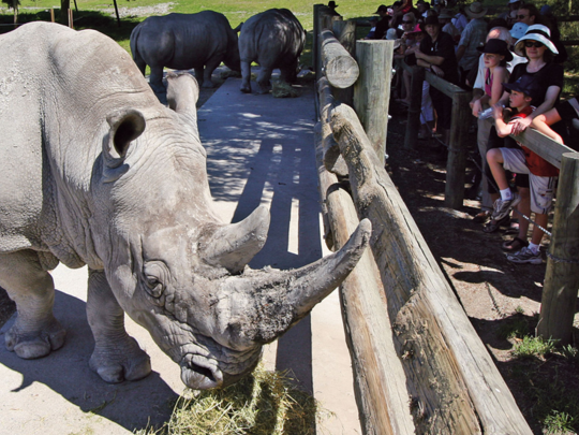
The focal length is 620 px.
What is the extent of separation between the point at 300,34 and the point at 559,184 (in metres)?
10.0

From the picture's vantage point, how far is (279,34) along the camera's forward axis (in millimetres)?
12624

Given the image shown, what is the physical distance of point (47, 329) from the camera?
13.7 feet

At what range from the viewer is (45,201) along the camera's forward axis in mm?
3340

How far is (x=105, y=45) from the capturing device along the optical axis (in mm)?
3366

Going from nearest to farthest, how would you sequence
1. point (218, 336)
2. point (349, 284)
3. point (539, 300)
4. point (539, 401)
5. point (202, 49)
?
point (218, 336)
point (349, 284)
point (539, 401)
point (539, 300)
point (202, 49)

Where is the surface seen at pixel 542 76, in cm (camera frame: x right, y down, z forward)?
(210, -117, 524)

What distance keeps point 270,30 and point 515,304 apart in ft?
29.7

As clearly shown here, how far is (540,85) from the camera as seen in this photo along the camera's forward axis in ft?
17.2

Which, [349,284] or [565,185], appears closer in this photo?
[349,284]

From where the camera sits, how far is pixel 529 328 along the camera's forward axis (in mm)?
4628

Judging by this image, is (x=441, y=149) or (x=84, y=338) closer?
(x=84, y=338)

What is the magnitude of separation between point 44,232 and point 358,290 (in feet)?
5.92

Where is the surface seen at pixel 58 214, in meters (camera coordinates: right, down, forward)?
(-1.28, -0.02, 3.36)

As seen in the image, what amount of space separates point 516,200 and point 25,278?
4414 millimetres

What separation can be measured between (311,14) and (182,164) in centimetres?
2878

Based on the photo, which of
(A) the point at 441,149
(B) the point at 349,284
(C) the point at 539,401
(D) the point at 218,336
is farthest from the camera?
(A) the point at 441,149

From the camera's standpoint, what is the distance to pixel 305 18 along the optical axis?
28.3 meters

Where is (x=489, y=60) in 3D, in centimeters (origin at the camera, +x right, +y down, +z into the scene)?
(187, -147, 588)

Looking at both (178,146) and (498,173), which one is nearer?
(178,146)

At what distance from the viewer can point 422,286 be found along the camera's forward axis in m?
2.36

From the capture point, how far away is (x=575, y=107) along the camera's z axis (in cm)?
502

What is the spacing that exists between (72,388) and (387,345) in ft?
7.34
